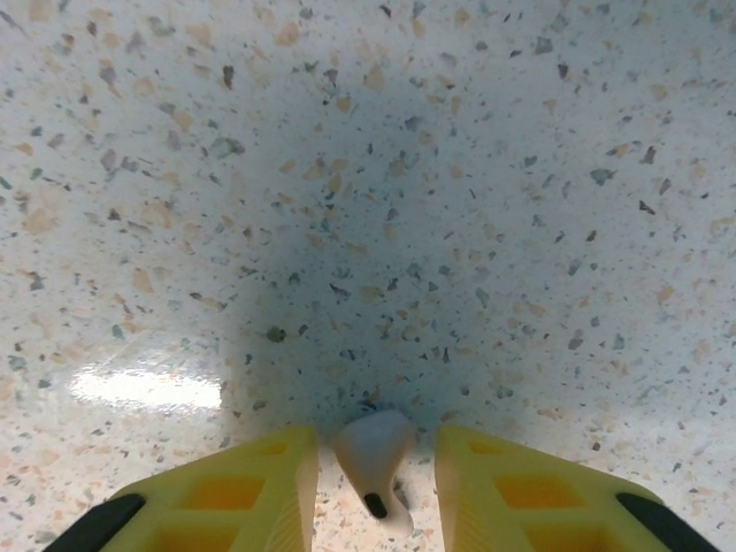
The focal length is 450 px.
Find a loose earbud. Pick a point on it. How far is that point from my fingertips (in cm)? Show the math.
Where the fingertips would meet: at (376, 447), depth ~ 9.3 cm
Loose earbud: at (374, 455), depth ~ 8.9 cm
Forward = object depth - fingertip depth = 8.9 - 9.3 = -0.4 cm
Right of the fingertips ~ 0.0 cm
Down from the fingertips ~ 0.0 cm
Straight-line distance = sqrt(forward**2 + right**2 + down**2) = sqrt((-0.4)**2 + 0.0**2 + 0.0**2) = 0.4 cm
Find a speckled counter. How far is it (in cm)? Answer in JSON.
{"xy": [460, 173], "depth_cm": 8.5}
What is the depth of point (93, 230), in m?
0.082
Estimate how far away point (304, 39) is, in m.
0.077
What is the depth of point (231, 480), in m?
0.071
